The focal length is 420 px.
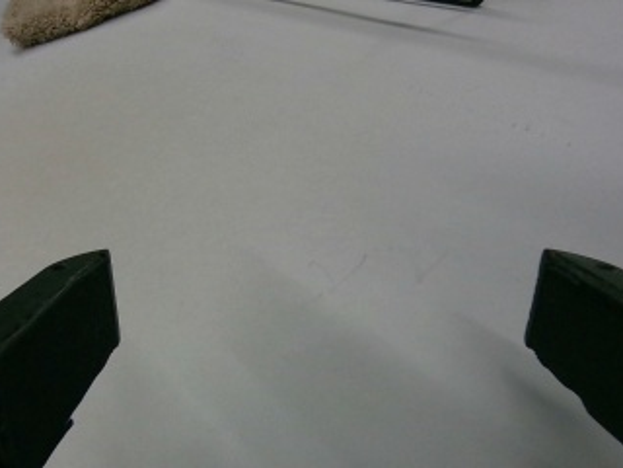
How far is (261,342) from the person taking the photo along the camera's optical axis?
12.8 centimetres

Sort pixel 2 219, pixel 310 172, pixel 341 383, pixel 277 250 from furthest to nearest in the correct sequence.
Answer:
1. pixel 2 219
2. pixel 310 172
3. pixel 277 250
4. pixel 341 383

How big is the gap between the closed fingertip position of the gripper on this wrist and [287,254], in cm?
3.5

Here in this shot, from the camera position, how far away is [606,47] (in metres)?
0.180

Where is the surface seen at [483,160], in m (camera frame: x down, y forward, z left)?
(-0.026, 0.156, -0.061)

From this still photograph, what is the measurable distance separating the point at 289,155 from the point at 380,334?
0.087m

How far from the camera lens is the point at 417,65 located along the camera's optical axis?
0.197 metres

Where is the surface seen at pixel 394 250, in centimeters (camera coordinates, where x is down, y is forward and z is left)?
(0.5, 14.0, -2.7)

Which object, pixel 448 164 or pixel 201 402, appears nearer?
pixel 201 402

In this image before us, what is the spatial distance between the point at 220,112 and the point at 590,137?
6.02 inches

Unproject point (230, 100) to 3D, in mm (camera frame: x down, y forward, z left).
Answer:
(-67, 210, 41)

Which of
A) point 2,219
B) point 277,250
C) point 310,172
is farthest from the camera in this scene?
point 2,219

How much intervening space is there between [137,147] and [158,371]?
119mm

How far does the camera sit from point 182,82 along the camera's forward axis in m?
0.230

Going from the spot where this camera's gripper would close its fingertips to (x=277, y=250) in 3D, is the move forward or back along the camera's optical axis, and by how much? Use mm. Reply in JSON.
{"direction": "forward", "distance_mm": 36}

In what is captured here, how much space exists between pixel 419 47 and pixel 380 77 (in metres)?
0.027

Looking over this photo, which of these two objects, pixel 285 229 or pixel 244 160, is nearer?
pixel 285 229

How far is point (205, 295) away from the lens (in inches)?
5.61

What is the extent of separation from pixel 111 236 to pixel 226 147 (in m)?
0.063

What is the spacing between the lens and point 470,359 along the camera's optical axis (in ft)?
0.377

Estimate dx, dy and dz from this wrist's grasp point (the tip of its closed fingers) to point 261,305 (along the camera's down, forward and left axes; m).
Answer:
(0.017, 0.023, 0.017)

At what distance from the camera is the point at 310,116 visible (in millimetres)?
190

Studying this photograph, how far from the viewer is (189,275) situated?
0.487 ft

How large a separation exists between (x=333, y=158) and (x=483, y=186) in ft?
0.185

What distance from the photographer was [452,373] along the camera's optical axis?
0.373 feet

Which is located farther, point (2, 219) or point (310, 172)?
point (2, 219)

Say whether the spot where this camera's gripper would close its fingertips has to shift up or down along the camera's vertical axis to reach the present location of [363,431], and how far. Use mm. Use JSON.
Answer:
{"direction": "down", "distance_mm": 44}
